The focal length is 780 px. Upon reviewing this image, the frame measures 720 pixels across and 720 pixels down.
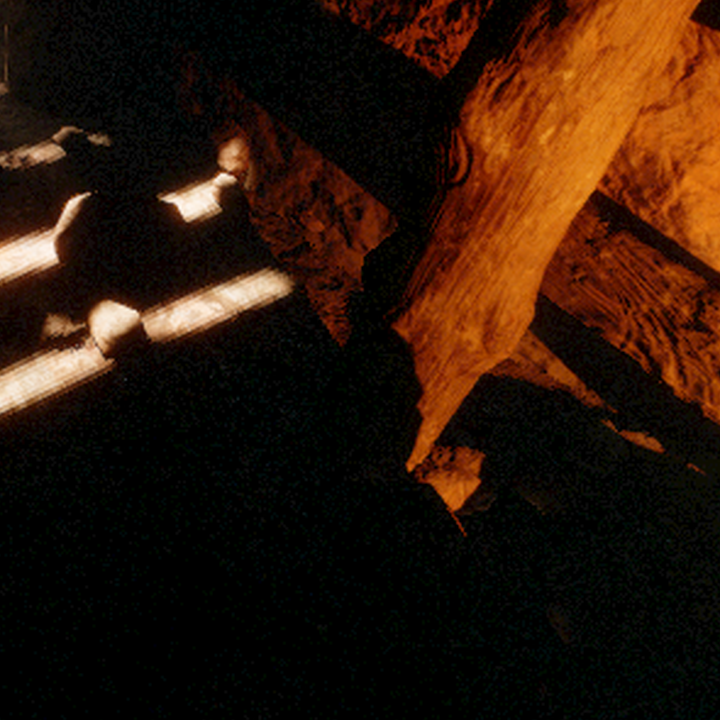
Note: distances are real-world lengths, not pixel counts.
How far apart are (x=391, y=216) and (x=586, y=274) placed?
3.45 ft

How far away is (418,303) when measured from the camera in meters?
1.87

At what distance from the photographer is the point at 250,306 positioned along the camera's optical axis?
2.69 m

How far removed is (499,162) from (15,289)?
1566 mm

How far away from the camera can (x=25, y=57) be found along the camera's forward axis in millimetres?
2838

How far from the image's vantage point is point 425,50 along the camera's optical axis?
2.47 m

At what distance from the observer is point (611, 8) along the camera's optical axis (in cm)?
138

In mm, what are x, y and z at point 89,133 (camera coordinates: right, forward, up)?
(-1065, 2971, 889)

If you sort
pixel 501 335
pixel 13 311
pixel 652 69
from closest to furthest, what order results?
pixel 652 69, pixel 501 335, pixel 13 311

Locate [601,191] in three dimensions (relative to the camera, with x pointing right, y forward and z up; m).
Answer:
(0.70, 2.38, 0.50)

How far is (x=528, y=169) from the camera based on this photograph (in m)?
1.59

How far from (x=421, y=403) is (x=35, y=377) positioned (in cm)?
110

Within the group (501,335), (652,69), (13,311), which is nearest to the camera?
(652,69)

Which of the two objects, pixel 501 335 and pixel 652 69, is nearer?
pixel 652 69

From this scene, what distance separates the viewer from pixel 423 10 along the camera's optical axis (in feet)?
7.96

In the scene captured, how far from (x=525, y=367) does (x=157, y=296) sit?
53.9 inches

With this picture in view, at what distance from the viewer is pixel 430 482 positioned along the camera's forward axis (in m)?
2.29

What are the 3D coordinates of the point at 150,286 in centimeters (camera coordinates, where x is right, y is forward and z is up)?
(-71, 256, 25)

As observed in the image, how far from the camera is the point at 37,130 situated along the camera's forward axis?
113 inches

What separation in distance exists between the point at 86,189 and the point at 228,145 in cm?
59

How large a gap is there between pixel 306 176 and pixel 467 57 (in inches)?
59.2

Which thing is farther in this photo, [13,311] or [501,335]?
[13,311]
